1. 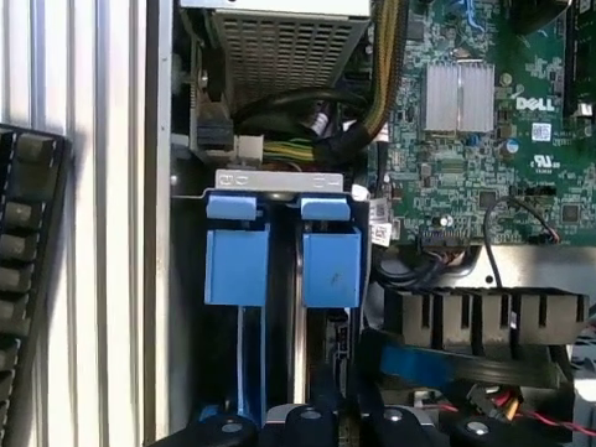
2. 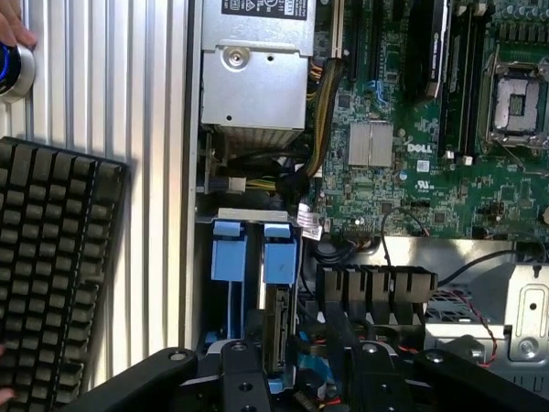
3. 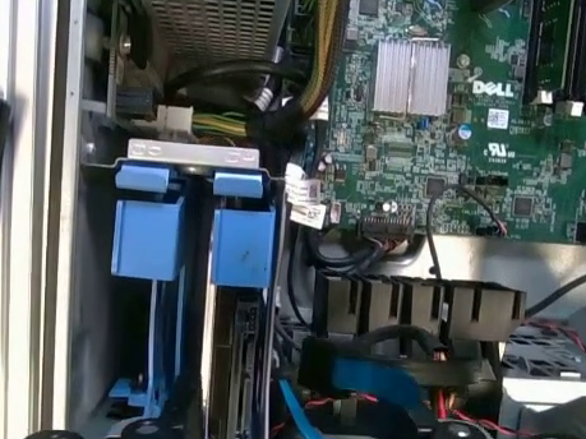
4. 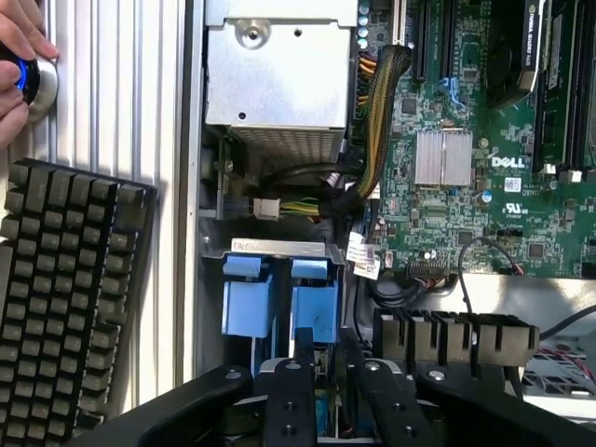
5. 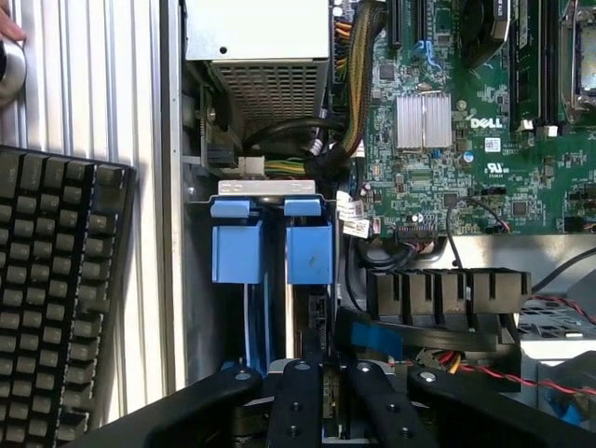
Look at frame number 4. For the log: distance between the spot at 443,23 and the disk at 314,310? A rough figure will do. ~26 centimetres
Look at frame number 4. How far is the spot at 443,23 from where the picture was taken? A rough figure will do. The depth is 29 centimetres.
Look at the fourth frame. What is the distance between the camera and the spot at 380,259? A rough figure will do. The depth is 31 centimetres.
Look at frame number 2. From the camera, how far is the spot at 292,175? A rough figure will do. About 30 centimetres from the camera.
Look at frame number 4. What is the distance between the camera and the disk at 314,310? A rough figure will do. Approximately 17 centimetres.
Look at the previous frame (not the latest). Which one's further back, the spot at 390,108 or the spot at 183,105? The spot at 183,105 is more distant.
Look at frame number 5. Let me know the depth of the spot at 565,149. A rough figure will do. About 30 centimetres.
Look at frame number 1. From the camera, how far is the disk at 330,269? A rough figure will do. Depth: 17 centimetres.
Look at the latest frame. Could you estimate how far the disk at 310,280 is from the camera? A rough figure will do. Roughly 17 centimetres from the viewpoint.
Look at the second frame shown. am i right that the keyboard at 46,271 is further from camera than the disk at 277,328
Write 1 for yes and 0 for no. 1
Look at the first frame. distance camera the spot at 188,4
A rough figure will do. About 16 centimetres from the camera.
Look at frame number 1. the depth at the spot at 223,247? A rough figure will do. Approximately 17 centimetres.
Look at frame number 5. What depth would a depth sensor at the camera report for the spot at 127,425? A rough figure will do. Depth: 8 centimetres.
